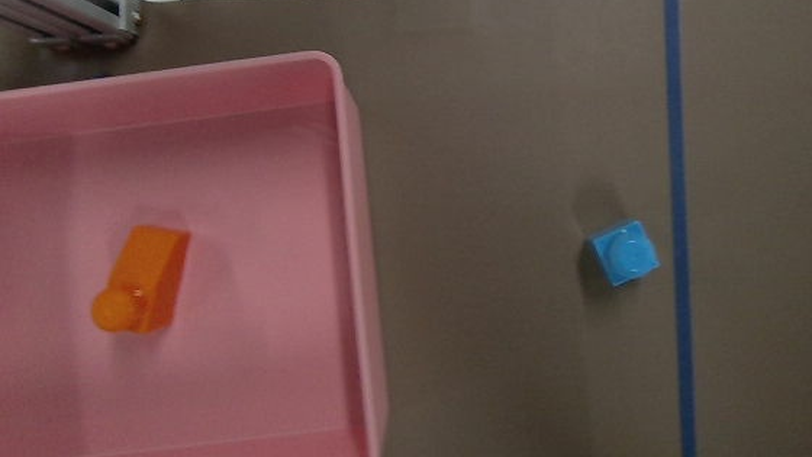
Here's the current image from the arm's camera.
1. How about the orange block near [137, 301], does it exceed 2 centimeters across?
yes
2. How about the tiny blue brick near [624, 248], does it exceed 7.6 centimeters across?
no
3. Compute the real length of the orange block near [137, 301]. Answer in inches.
approx. 2.7 inches
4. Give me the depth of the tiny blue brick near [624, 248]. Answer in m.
approx. 0.396 meters
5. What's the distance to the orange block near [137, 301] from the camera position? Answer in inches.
approx. 16.0 inches
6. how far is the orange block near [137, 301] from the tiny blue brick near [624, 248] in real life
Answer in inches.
approx. 11.6 inches
